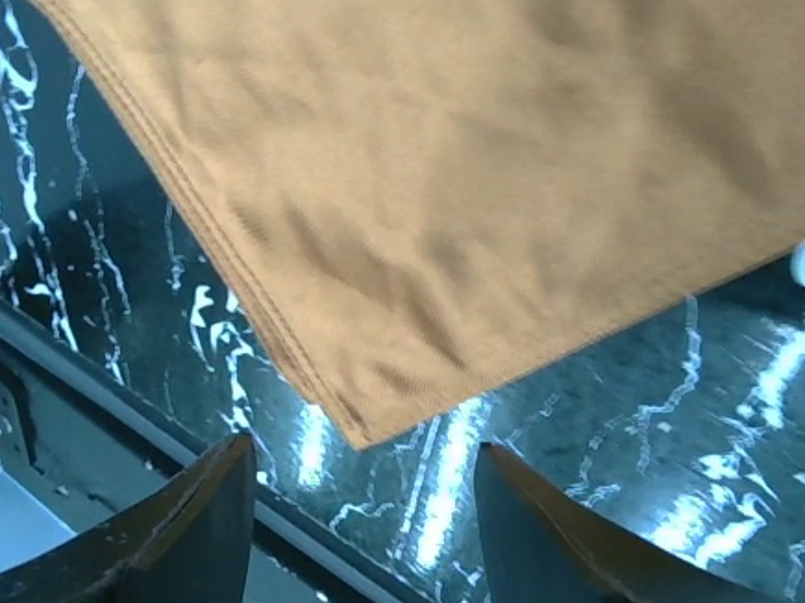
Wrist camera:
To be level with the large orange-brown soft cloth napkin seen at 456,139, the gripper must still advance 7.5 centimeters.
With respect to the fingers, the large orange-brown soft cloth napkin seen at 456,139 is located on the right.
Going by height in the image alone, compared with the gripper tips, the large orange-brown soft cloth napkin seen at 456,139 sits higher.
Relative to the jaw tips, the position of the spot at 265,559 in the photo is lower.
